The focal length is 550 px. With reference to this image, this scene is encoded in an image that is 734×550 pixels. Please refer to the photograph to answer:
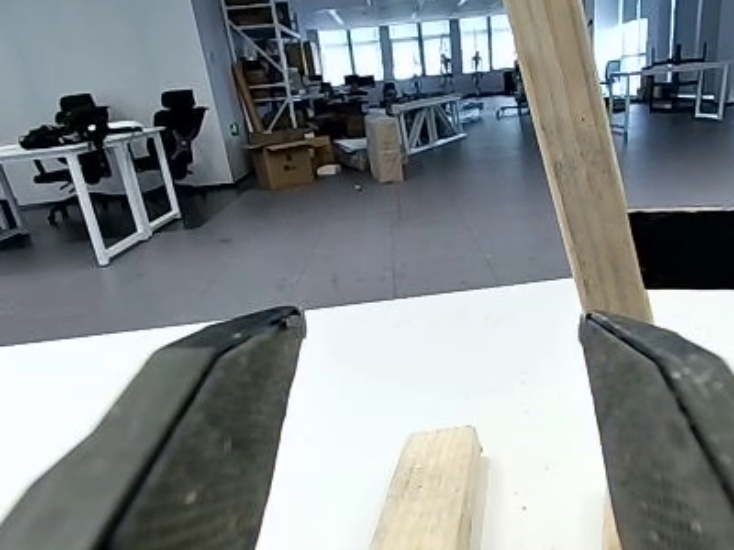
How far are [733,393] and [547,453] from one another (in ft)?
0.779

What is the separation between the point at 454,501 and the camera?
0.720 ft

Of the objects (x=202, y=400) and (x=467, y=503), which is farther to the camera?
(x=467, y=503)

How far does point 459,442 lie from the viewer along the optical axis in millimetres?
254

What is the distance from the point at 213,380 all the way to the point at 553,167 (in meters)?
0.112

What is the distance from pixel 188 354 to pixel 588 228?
110mm

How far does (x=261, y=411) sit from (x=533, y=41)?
11.8 centimetres

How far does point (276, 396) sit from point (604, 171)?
10.5 cm

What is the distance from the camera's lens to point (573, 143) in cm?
14.4

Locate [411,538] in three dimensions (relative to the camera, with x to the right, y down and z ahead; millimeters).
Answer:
(17, 99, 205)

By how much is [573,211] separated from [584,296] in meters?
0.024

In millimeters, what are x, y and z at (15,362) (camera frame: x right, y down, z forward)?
(-288, 74, 513)

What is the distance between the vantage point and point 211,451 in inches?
2.80

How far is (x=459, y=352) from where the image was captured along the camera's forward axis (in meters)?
0.397

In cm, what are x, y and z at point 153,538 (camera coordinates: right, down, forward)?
(-2.2, 2.8, 6.2)

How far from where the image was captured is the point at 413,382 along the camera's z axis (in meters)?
0.370

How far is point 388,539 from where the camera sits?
0.207 meters

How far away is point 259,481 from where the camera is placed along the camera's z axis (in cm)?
8.6

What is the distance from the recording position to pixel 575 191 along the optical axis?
0.145 metres
